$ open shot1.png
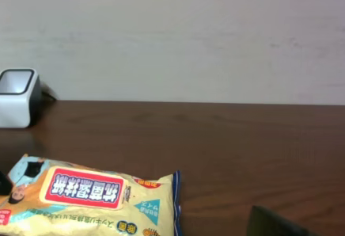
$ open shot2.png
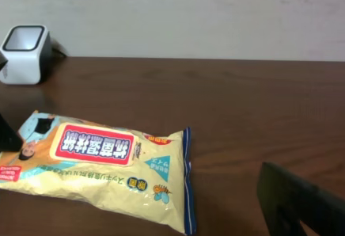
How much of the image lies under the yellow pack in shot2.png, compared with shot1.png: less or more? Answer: More.
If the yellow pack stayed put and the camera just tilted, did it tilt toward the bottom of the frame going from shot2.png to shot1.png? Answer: No.
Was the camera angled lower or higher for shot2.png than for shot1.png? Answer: Lower.
